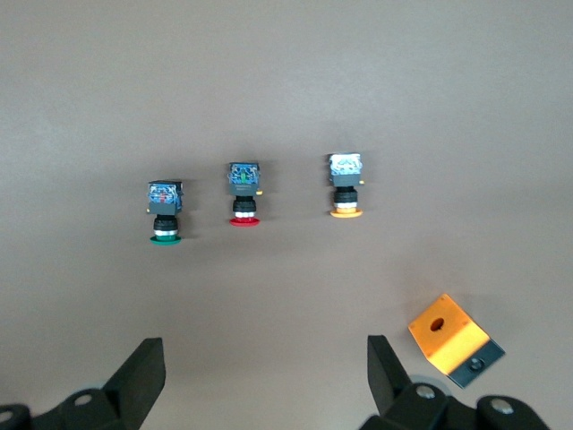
3D distance between the spot at column 193, row 100 and the spot at column 558, row 175	18.3 inches
the spot at column 464, row 406 observed depth	4.2 inches
orange block (x, y)	column 448, row 339
